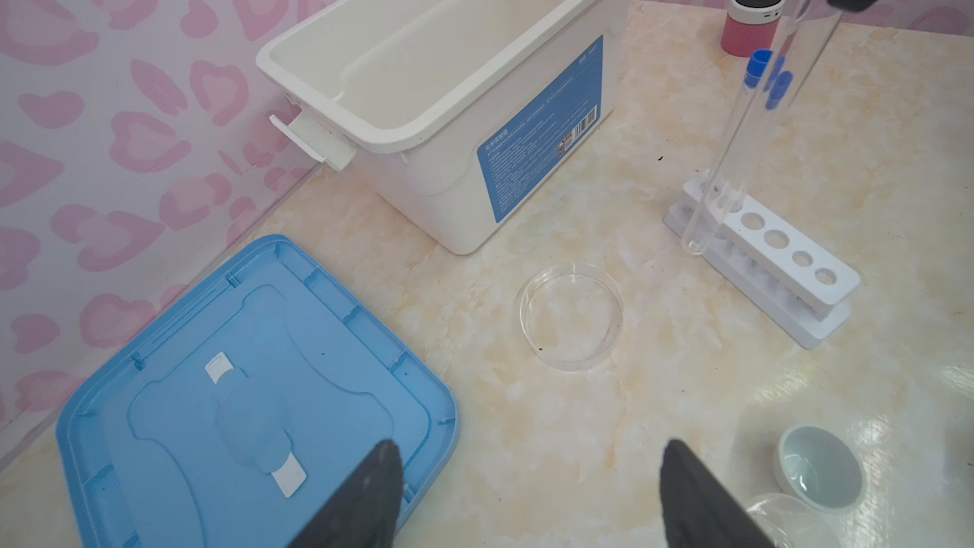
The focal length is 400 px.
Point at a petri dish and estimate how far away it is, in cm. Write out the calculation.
Location: (570, 303)
Opposite edges: (571, 263), (571, 370)
Apparent size = 370 - 263 = 107 px
Actual size ~ 9.6 cm
Depth = focal length * actual size / apparent size = 400 * 9.6 / 107 = 35.9 cm
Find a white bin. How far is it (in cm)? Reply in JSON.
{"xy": [515, 10], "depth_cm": 52.2}
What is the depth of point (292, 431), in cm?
33.2
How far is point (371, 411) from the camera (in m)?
0.331
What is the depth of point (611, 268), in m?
0.376
